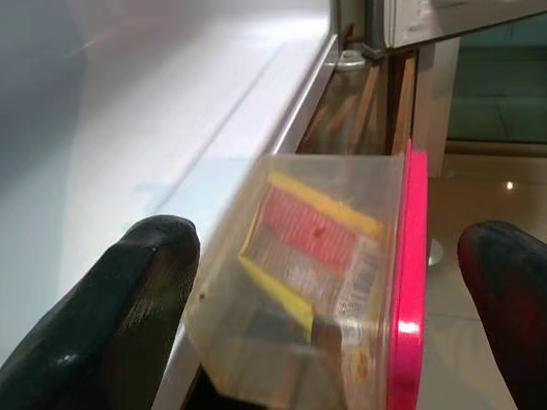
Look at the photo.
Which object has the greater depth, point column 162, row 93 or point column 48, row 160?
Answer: Point column 162, row 93
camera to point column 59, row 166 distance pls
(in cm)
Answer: Roughly 22.9 centimeters
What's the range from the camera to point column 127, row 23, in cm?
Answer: Roughly 34.7 centimeters
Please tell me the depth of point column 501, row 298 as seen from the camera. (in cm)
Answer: Roughly 8.1 centimeters
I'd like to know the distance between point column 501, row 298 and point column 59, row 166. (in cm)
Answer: Roughly 22.1 centimeters
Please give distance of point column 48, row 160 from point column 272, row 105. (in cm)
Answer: Roughly 12.8 centimeters
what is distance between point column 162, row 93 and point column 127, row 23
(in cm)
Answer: Roughly 11.6 centimeters
